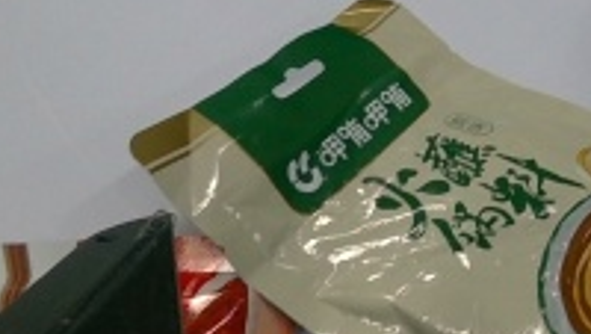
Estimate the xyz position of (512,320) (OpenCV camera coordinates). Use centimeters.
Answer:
(5.5, 3.9, 15.3)

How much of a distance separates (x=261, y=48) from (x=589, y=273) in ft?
0.50

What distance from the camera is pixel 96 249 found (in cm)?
8.9

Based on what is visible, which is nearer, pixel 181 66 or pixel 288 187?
pixel 288 187

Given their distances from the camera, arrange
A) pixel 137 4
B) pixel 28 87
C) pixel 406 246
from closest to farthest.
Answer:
pixel 406 246 → pixel 28 87 → pixel 137 4

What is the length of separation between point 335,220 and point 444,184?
0.04 m

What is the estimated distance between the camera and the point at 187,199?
0.17m

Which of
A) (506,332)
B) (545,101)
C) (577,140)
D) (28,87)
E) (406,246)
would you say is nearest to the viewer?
(506,332)

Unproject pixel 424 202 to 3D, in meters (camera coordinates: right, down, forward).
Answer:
(0.039, 0.011, 0.191)

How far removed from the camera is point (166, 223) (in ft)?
0.32

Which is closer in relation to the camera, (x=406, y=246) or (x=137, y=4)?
(x=406, y=246)

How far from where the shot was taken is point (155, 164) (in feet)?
0.58

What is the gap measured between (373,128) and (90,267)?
145 millimetres

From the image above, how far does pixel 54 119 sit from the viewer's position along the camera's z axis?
242mm

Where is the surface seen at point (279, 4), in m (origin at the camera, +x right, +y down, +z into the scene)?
(-0.006, -0.069, 0.279)

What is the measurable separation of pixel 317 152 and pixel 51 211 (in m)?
0.09

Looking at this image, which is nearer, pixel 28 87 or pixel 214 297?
pixel 214 297

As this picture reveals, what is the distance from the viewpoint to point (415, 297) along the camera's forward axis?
0.17 meters

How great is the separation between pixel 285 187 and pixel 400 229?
0.119 feet

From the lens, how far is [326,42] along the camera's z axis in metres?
0.23

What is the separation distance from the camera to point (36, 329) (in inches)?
2.74

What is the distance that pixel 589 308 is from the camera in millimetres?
153

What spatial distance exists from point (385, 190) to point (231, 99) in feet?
0.18
